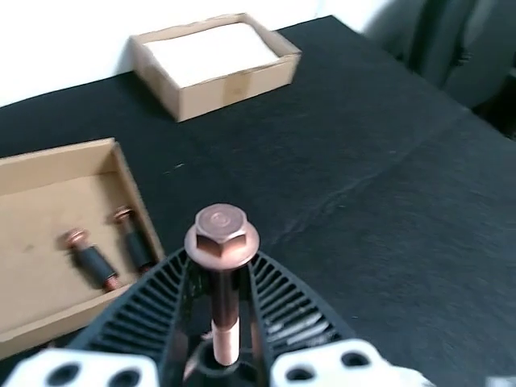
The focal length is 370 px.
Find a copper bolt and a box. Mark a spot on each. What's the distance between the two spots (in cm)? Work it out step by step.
Copper bolt: at (222, 241), depth: about 10.5 cm
Box: at (187, 102), depth: about 40.6 cm
Offset across the image: about 12.5 cm
Depth offset = 40.6 - 10.5 = 30.1 cm
Distance = sqrt(offset across the image^2 + depth offset^2) = sqrt(12.5^2 + 30.1^2) = 32.6 cm
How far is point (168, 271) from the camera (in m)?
0.11
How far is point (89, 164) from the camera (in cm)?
33.6
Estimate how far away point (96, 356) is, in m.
0.07
